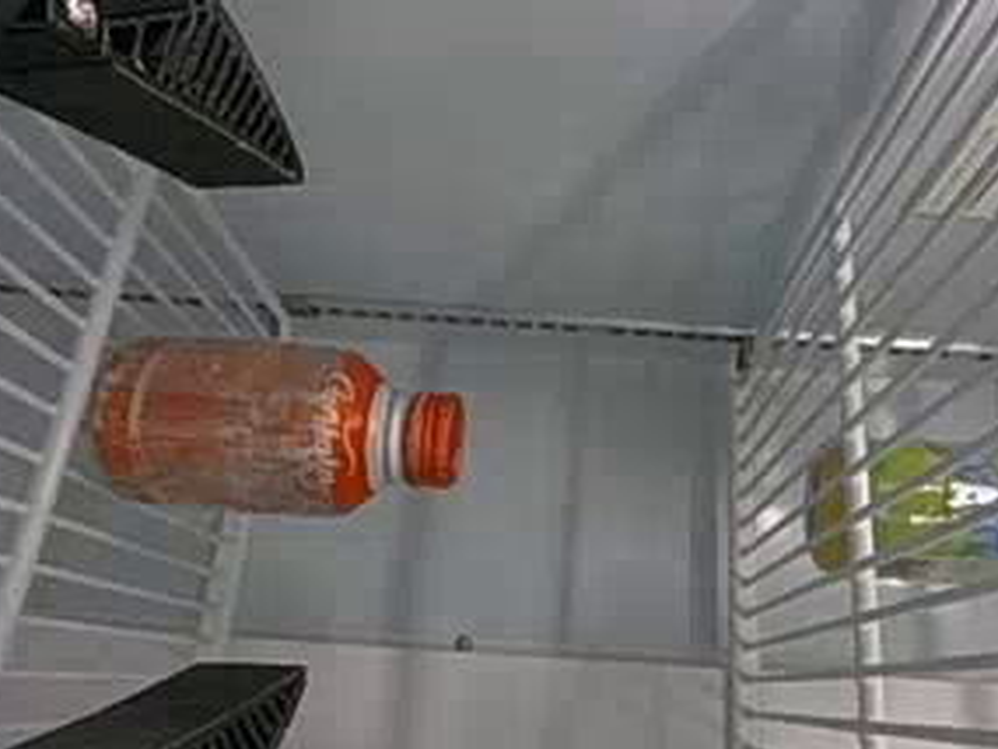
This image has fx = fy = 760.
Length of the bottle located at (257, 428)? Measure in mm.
129 millimetres.

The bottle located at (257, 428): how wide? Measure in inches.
2.5 inches.

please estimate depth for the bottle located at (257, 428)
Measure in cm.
26.5 centimetres.

